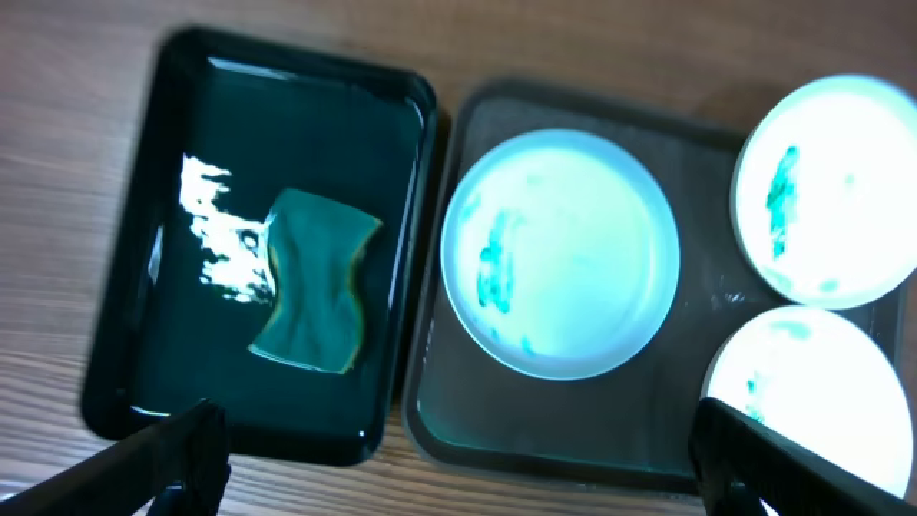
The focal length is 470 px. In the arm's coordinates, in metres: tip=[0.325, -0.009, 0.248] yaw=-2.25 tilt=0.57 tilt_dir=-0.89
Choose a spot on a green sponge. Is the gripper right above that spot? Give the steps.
Green sponge: at (320, 230)
Spot straight below the gripper: (413, 338)
Gap right in the picture ≈ -0.065 m
Gap up in the picture ≈ 0.075 m
Picture right, in the arm's axes = (cos(yaw), sin(yaw)) = (cos(-2.25), sin(-2.25)) = (-0.628, -0.778)
Picture up, in the arm's axes = (-sin(yaw), cos(yaw)) = (0.778, -0.628)
Move = gap right * picture right + gap up * picture up = -0.065 * (-0.628, -0.778) + 0.075 * (0.778, -0.628) = (0.099, 0.003) m
Target = tip + move = (0.325, -0.009) + (0.099, 0.003) = (0.424, -0.006) m
Length of the move = sqrt(0.099^2 + 0.003^2) = 0.099 m
Lined up (within 0.02 m)? 0.099 >= 0.02, so no
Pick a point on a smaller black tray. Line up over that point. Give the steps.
Smaller black tray: at (596, 430)
Spot straight below the gripper: (413, 338)
Gap right in the picture ≈ 0.147 m
Gap up in the picture ≈ -0.073 m
Picture right, in the arm's axes = (cos(yaw), sin(yaw)) = (cos(-2.25), sin(-2.25)) = (-0.628, -0.778)
Picture up, in the arm's axes = (-sin(yaw), cos(yaw)) = (0.778, -0.628)
Move = gap right * picture right + gap up * picture up = 0.147 * (-0.628, -0.778) + (-0.073) * (0.778, -0.628) = (-0.149, -0.069) m
Target = tip + move = (0.325, -0.009) + (-0.149, -0.069) = (0.176, -0.078) m
Length of the move = sqrt((-0.149)^2 + (-0.069)^2) = 0.164 m
Lined up before moving (within 0.02 m)? 0.164 >= 0.02, so no
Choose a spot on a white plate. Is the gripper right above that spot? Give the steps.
White plate: at (562, 234)
Spot straight below the gripper: (413, 338)
Gap right in the picture ≈ 0.117 m
Gap up in the picture ≈ 0.081 m
Picture right, in the arm's axes = (cos(yaw), sin(yaw)) = (cos(-2.25), sin(-2.25)) = (-0.628, -0.778)
Picture up, in the arm's axes = (-sin(yaw), cos(yaw)) = (0.778, -0.628)
Move = gap right * picture right + gap up * picture up = 0.117 * (-0.628, -0.778) + 0.081 * (0.778, -0.628) = (-0.010, -0.142) m
Target = tip + move = (0.325, -0.009) + (-0.010, -0.142) = (0.315, -0.151) m
Length of the move = sqrt((-0.010)^2 + (-0.142)^2) = 0.142 m
Lined up (within 0.02 m)? 0.142 >= 0.02, so no
